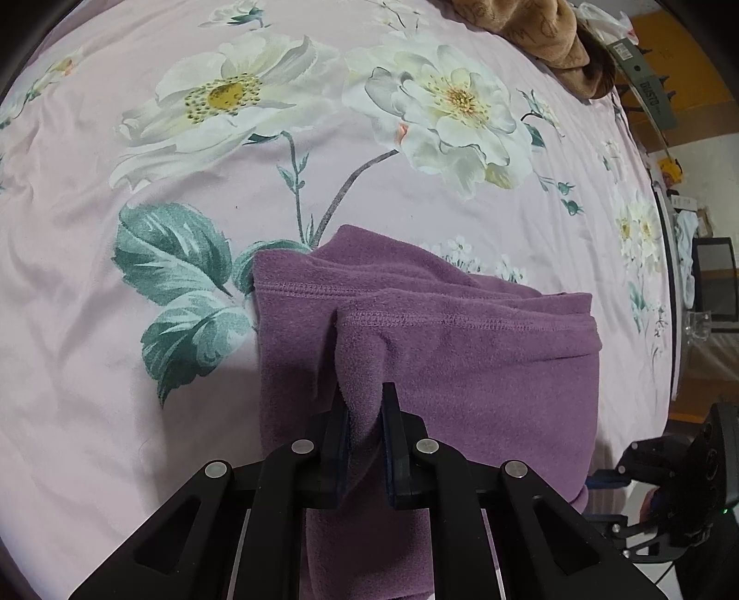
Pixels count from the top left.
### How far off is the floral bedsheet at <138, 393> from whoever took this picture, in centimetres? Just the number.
10.7

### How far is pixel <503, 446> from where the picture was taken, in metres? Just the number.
0.129

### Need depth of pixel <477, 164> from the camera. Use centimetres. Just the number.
20.4

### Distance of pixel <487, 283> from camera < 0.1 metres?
Nope

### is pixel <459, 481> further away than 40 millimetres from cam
Yep

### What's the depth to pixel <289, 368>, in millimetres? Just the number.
113

